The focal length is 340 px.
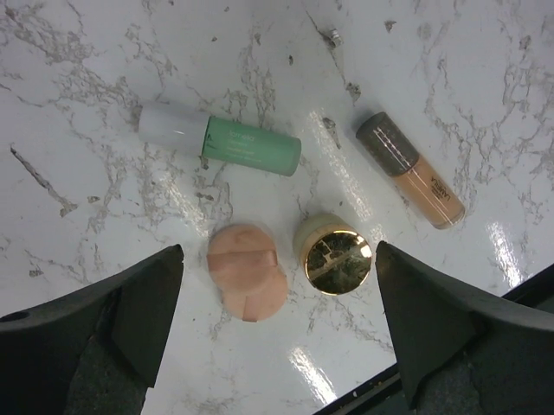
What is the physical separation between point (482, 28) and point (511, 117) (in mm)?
84

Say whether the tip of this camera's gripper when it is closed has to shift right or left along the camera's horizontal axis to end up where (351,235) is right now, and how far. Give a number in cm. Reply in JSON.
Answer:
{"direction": "right", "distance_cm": 5.5}

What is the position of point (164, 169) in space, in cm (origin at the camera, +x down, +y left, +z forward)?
(-3.2, 9.4, 27.1)

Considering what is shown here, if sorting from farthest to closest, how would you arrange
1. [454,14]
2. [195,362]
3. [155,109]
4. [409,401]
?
1. [195,362]
2. [454,14]
3. [155,109]
4. [409,401]

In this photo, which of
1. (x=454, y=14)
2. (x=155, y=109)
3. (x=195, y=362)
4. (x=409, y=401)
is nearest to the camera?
(x=409, y=401)

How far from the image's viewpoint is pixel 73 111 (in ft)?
0.818

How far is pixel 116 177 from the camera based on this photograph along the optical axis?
267mm

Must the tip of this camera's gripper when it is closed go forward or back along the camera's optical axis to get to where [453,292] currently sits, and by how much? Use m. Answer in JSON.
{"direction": "back", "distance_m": 0.059}

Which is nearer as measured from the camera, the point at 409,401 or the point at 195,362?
the point at 409,401

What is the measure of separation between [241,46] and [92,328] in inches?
9.26

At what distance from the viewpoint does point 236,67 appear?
0.855ft

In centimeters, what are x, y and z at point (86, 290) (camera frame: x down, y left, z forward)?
(2.3, 5.5, 9.4)

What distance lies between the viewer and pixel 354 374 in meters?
0.358

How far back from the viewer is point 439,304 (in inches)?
3.54

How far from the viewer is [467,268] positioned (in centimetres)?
34.6

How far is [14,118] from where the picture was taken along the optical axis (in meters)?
0.244

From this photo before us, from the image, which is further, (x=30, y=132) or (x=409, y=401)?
(x=30, y=132)

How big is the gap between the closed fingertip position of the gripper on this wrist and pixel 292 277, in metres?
0.172

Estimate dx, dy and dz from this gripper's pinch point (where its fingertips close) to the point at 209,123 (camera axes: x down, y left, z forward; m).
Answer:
(-0.080, 0.051, 0.093)

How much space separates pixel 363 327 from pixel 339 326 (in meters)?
0.026

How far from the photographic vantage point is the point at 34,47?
0.771ft

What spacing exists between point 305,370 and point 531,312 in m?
0.306

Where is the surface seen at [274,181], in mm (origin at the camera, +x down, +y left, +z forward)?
(-23, 6, 289)

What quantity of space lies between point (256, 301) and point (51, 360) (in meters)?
0.240

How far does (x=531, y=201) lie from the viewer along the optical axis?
1.109 feet

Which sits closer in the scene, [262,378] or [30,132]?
[30,132]

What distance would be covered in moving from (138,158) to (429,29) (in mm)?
259
